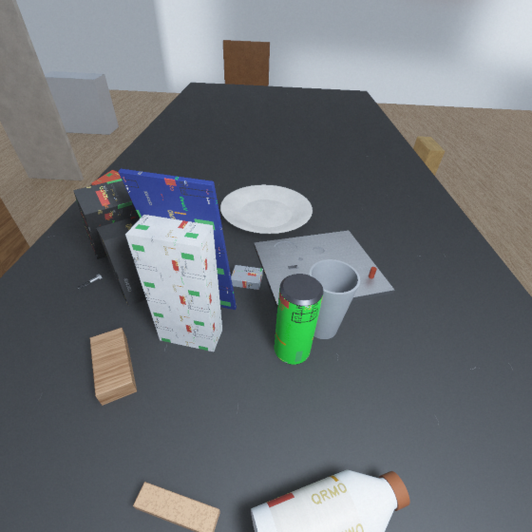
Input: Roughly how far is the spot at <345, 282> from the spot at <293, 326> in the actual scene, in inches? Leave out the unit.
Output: 4.7
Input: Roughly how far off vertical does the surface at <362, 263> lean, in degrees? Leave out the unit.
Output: 90
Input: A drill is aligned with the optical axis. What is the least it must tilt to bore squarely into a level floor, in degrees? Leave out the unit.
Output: 48
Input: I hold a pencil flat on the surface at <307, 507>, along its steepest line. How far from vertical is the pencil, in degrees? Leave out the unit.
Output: 69
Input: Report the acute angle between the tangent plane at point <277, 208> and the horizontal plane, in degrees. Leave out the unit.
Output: 0
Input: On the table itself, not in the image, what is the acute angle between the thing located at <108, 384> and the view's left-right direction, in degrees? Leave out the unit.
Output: 64
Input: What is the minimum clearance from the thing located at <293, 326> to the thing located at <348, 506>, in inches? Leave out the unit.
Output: 5.6
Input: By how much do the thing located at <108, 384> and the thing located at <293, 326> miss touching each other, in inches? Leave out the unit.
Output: 7.5
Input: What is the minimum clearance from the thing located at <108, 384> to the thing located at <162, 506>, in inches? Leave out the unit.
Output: 4.4
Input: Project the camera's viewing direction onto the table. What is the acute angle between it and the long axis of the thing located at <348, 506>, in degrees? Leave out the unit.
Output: 70
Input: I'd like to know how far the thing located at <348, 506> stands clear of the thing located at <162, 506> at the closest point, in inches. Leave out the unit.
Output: 1.3
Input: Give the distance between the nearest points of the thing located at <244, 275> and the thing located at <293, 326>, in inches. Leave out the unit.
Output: 4.1
